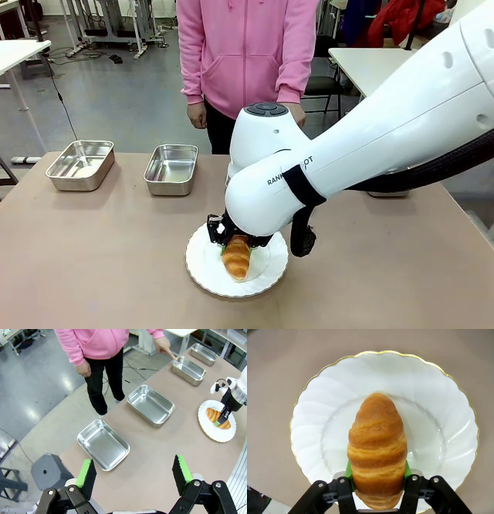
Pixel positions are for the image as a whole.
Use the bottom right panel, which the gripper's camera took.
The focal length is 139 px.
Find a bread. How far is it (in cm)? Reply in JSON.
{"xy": [377, 448], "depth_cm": 9.9}
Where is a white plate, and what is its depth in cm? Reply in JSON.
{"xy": [440, 398], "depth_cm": 10.6}
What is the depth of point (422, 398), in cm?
11.0
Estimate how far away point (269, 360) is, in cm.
13.0
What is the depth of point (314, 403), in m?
0.128
